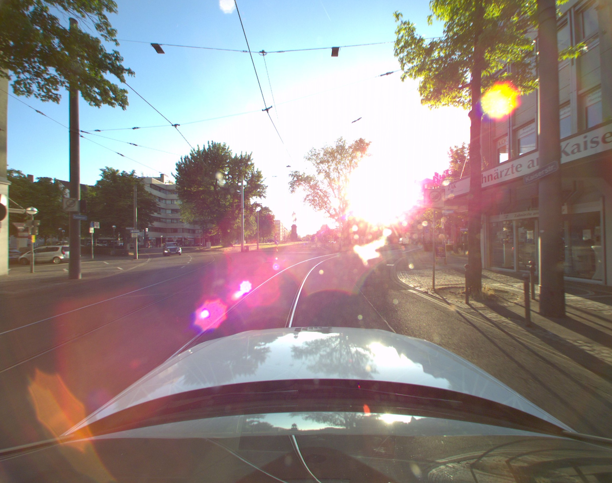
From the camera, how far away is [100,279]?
1031 cm

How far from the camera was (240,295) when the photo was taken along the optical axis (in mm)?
6580

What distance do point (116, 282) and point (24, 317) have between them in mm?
4708

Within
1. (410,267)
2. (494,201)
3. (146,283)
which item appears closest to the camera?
(146,283)

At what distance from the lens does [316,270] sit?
40.2 feet

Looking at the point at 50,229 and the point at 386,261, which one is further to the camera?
the point at 50,229

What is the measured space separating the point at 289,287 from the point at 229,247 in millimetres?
40484

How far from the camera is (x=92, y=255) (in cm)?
2919

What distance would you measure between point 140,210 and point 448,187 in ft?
128

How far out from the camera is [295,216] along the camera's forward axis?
80.0m

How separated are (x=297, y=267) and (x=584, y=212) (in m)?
11.8

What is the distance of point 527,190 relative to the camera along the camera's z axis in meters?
9.62

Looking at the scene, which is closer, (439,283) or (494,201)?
(439,283)

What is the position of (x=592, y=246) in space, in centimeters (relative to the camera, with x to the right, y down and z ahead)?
(922, 20, 749)

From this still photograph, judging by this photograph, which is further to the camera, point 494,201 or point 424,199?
point 494,201

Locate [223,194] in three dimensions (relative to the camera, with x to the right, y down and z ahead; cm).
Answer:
(-1657, -855, 4391)

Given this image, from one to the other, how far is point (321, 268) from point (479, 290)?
781cm

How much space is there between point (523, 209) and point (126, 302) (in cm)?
1424

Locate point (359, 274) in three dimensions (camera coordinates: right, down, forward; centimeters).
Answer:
(233, 157, 1072)

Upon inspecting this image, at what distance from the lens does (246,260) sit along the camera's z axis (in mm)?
18129

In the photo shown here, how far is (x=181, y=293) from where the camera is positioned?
22.7 ft

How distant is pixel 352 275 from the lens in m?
10.3

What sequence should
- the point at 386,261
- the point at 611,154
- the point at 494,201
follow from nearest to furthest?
1. the point at 611,154
2. the point at 494,201
3. the point at 386,261
